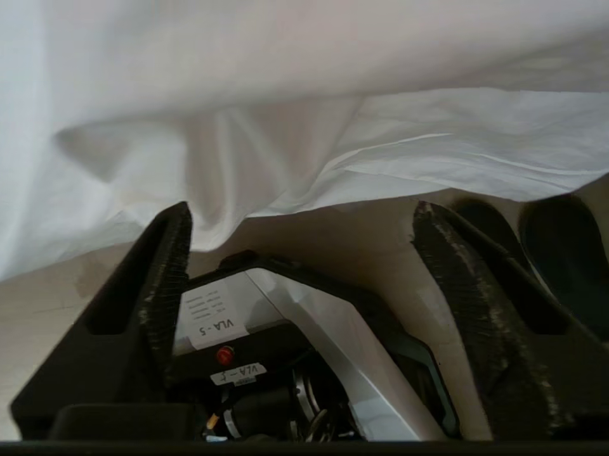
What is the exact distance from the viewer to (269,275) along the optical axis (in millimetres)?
622

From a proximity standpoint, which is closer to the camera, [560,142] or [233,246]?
[560,142]

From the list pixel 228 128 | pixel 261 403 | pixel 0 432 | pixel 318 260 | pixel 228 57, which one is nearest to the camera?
pixel 228 57

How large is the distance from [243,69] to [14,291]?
3.954 feet

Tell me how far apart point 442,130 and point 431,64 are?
0.131 meters

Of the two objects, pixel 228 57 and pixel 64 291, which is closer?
pixel 228 57

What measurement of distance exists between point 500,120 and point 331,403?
1.997 ft

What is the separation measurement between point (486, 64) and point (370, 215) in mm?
717

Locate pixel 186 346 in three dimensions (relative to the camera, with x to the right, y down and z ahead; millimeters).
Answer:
(-200, 199, 675)

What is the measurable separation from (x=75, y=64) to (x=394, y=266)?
0.791 meters

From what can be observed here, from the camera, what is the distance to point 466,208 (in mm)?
759

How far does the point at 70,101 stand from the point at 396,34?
0.089 meters

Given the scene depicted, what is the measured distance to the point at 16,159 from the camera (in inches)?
9.96

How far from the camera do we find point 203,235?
20.3 cm

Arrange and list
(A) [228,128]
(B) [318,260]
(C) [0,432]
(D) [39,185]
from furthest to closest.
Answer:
1. (C) [0,432]
2. (B) [318,260]
3. (D) [39,185]
4. (A) [228,128]

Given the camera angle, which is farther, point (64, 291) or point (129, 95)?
point (64, 291)

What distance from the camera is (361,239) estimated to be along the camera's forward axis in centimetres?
84.4

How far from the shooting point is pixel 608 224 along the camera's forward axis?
2.477ft

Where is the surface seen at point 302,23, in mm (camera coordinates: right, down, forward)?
(-1, -50, 101)

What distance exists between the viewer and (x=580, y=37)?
116 mm

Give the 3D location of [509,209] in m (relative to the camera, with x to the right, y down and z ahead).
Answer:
(0.377, -0.034, 0.777)

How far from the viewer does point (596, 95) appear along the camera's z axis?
0.208 metres

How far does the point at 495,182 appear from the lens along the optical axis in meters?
0.324
